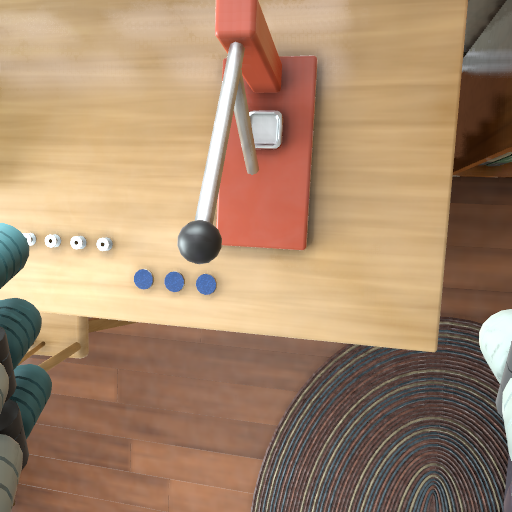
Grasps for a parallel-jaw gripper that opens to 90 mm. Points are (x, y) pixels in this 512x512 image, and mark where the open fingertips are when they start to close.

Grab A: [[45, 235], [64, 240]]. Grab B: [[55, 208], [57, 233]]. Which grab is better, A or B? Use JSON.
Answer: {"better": "A", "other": "finger_hits_object"}

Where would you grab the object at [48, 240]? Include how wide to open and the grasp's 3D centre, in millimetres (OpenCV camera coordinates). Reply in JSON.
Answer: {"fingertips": [[53, 227], [55, 253]], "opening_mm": 41, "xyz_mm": [-321, -24, 669]}

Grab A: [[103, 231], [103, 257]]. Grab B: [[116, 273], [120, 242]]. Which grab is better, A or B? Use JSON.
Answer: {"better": "A", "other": "misses"}

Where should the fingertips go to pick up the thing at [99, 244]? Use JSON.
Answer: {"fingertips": [[93, 244], [118, 244]]}

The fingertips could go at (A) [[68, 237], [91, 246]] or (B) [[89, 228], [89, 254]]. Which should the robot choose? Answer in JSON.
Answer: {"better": "A", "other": "slips"}

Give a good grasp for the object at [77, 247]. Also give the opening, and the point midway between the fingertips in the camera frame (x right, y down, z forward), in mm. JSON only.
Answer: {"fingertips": [[78, 229], [81, 255]], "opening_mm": 41, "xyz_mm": [-277, -21, 660]}

